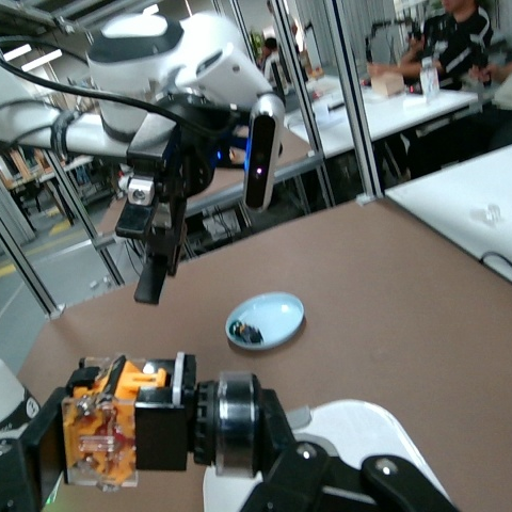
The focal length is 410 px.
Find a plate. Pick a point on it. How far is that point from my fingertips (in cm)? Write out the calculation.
Where the fingertips would meet: pixel (168, 408), depth ≈ 16.4 cm
Plate: pixel (274, 314), depth ≈ 96.8 cm
Forward = object depth − fingertip depth = 96.8 − 16.4 = 80.4 cm
Right of the fingertips ≈ 19.6 cm
Down from the fingertips ≈ 7.2 cm
Total distance = √(forward² + right² + down²) = √(80.4² + 19.6² + 7.2²) = 83.1 cm
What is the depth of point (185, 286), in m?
1.263
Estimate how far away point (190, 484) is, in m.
0.666
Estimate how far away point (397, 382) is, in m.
0.689
